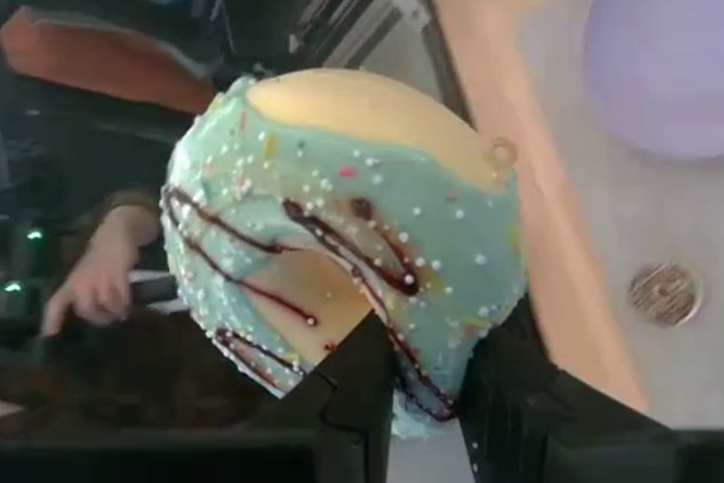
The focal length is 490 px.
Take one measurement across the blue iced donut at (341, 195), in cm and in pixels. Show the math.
Real size ~ 6.8 cm
Edges: (177, 147), (493, 325)
Apparent size = sqrt((493 - 177)**2 + (325 - 147)**2) = 363 px
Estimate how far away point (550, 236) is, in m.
0.443
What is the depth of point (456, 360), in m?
0.085
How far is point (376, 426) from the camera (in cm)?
7.1
